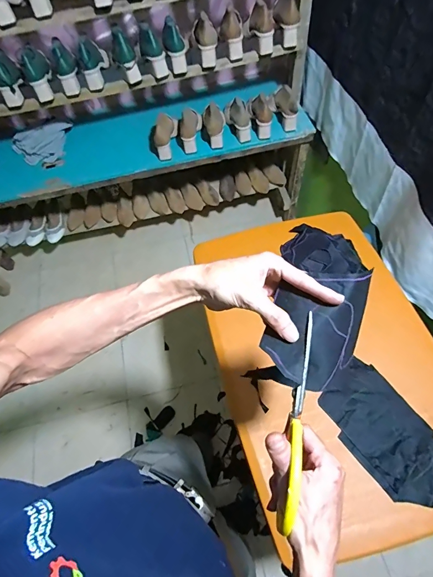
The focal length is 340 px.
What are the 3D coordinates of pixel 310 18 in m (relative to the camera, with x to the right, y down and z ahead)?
(0.329, -0.941, 1.178)

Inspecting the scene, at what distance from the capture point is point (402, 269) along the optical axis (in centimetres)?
91.7

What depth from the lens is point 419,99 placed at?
0.780 meters

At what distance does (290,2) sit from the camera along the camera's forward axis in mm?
1103

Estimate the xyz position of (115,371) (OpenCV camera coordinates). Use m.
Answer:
(-0.463, 0.382, 1.547)

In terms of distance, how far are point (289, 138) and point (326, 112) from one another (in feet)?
0.510

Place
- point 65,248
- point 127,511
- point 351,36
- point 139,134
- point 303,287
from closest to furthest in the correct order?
1. point 127,511
2. point 303,287
3. point 351,36
4. point 139,134
5. point 65,248

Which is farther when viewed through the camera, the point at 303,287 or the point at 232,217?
the point at 232,217

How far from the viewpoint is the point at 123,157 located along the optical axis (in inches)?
61.21

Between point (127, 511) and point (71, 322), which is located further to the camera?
point (71, 322)

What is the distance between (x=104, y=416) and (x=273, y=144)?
4.364ft

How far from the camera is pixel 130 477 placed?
0.369m

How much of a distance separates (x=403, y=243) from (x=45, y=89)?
1206 millimetres

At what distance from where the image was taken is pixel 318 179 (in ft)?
4.826

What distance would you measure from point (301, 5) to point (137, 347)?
1449mm

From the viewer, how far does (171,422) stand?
56.07 inches

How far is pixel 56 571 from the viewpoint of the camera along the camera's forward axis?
0.667 feet

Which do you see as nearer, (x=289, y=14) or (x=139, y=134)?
(x=289, y=14)

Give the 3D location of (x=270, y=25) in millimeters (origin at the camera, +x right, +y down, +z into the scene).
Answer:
(179, -870, 1120)

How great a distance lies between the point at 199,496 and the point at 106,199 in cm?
150.7

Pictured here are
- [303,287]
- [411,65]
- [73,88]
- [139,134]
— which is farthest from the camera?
[139,134]

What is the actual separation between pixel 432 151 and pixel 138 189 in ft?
4.314

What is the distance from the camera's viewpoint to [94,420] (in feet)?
4.730
